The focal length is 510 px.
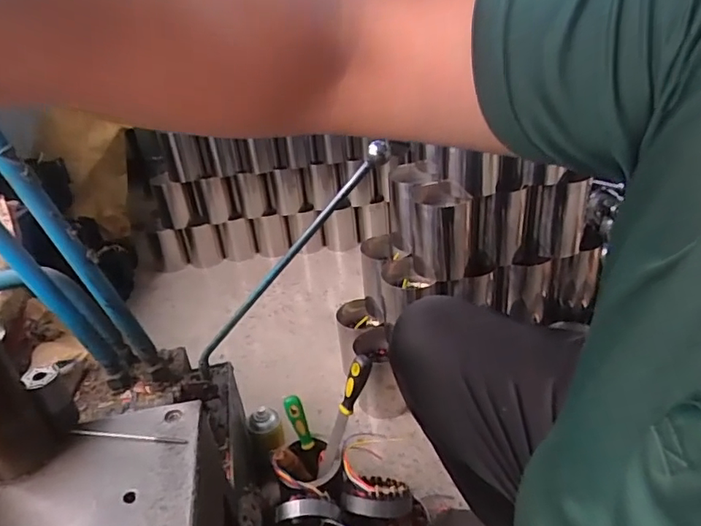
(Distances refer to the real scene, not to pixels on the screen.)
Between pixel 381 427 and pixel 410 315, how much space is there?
0.581 m

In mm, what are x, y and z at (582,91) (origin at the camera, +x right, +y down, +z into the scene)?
(121, -89, 268)

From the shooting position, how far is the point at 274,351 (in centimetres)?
140.6

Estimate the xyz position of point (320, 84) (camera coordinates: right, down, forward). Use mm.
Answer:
(-18, -110, 317)

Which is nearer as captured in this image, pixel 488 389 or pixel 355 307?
pixel 488 389

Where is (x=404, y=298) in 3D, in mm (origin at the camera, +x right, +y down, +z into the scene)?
(108, 70, 1022)

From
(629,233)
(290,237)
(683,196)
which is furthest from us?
(290,237)

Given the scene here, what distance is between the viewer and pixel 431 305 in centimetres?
63.7

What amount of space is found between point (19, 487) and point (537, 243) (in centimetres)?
93.5

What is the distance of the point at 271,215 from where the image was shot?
5.807 feet

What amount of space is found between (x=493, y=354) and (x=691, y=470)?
0.354 m

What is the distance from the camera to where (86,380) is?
2.626ft

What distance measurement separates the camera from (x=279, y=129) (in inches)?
13.23

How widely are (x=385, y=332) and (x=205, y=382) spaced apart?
50.1cm

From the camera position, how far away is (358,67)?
1.017 ft

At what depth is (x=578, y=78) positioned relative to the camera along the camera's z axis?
10.46 inches

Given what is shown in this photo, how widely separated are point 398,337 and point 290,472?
0.368 metres

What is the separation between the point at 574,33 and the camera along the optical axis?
260mm

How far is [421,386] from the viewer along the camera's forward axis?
60.2 cm

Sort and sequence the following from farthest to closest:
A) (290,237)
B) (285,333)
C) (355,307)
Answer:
(290,237), (285,333), (355,307)

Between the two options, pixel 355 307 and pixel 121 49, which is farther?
pixel 355 307

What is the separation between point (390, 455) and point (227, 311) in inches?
29.46
